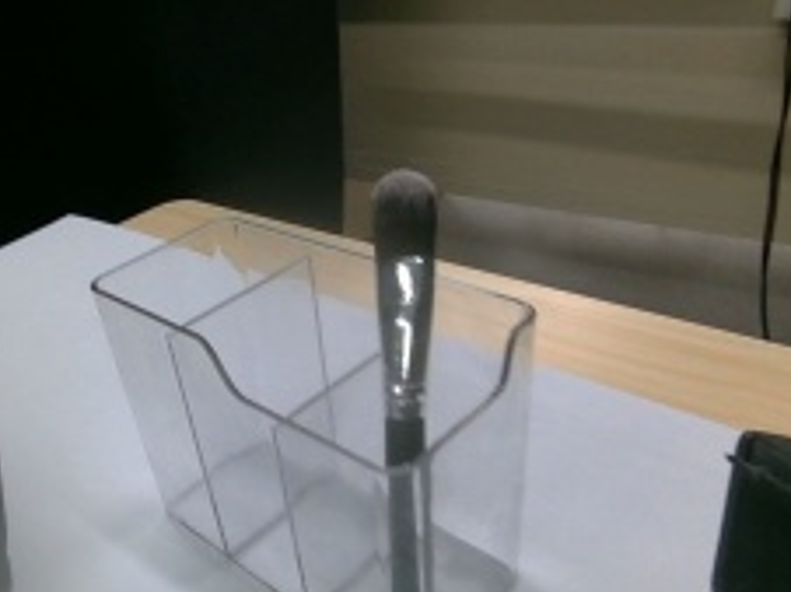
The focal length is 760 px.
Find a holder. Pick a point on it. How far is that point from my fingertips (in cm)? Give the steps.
Where the fingertips would meet: at (353, 452), depth: about 11.2 cm
Holder: at (239, 310), depth: about 23.3 cm
Forward = object depth - fingertip depth = 23.3 - 11.2 = 12.1 cm
Right of the fingertips: about -2.5 cm
Down from the fingertips: about -3.6 cm
Straight-line distance = sqrt(forward^2 + right^2 + down^2) = sqrt(12.1^2 + (-2.5)^2 + (-3.6)^2) = 12.9 cm
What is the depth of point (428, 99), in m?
1.494
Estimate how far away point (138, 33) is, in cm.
93.8
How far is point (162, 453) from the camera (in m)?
0.267
